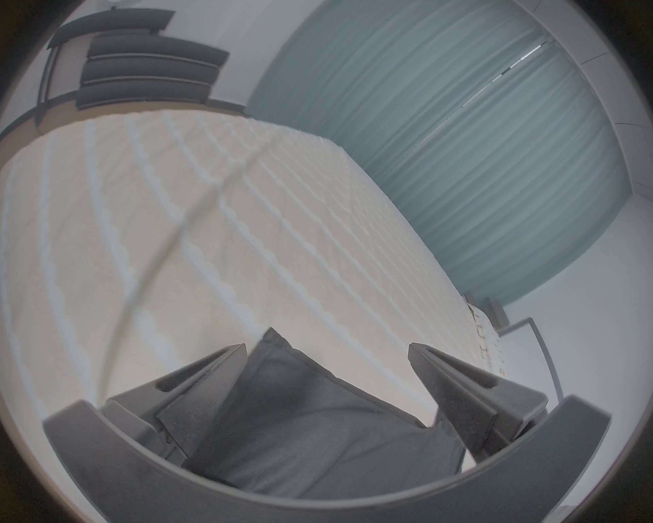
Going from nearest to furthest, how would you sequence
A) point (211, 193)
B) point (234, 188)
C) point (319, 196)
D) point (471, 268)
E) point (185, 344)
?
1. point (185, 344)
2. point (211, 193)
3. point (234, 188)
4. point (319, 196)
5. point (471, 268)

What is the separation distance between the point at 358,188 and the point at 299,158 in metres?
0.30

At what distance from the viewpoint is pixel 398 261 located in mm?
529

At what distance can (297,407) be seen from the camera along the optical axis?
13.9cm

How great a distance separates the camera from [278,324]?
0.18 meters

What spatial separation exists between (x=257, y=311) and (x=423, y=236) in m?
1.48

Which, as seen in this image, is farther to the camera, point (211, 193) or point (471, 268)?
point (471, 268)

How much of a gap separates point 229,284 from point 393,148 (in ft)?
4.70

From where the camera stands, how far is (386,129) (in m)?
1.09

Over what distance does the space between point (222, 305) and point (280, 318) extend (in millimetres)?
65

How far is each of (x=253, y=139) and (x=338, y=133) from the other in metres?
1.19

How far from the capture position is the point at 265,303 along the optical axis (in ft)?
0.62

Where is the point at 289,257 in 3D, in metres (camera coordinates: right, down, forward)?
(-0.052, -0.005, 0.250)

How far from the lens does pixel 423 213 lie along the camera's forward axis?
1257 mm

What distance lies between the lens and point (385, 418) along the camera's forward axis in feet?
0.61

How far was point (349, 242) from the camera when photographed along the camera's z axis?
0.38 meters

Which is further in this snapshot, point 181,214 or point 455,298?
point 455,298

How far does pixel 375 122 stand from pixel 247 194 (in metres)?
1.36

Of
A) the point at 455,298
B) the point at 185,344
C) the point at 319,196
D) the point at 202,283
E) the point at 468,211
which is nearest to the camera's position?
the point at 185,344

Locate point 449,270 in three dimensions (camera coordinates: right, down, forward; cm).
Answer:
(109.5, 7.8, 137.4)

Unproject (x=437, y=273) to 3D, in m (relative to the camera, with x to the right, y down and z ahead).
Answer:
(0.611, 0.067, 0.867)

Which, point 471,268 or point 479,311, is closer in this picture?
point 479,311

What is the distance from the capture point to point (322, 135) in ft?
4.30
